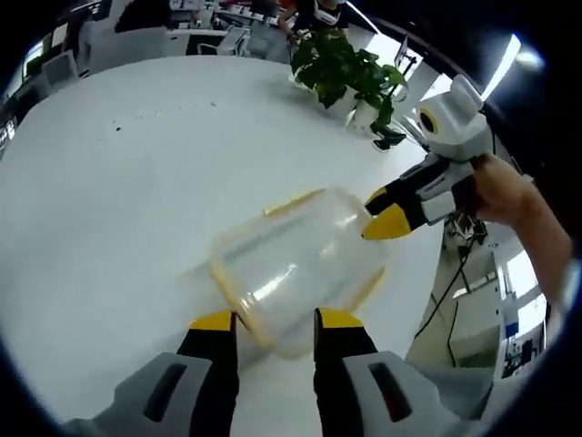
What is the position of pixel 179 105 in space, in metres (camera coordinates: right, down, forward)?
(-0.221, -0.238, 0.299)

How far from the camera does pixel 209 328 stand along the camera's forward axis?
83 millimetres

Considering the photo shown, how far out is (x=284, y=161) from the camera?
308mm

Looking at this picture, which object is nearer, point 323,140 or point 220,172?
point 220,172

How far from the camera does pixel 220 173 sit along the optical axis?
0.246 m

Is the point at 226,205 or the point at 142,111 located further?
the point at 142,111

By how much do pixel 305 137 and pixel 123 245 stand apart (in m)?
0.371

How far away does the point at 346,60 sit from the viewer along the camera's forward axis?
0.368 meters

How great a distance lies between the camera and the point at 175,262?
167 millimetres

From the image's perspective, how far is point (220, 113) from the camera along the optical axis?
32.3 cm

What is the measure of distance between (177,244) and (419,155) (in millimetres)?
1098

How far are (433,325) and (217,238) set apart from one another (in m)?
2.113

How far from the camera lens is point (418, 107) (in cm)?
13.8

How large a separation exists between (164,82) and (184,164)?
1.204ft

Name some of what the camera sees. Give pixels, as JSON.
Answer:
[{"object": "white table", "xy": [119, 190]}, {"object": "clear plastic container", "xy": [296, 269]}]

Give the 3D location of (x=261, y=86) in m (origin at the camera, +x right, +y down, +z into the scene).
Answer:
(-0.075, -0.398, 0.470)

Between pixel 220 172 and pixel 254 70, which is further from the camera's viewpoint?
pixel 254 70

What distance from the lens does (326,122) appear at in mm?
476
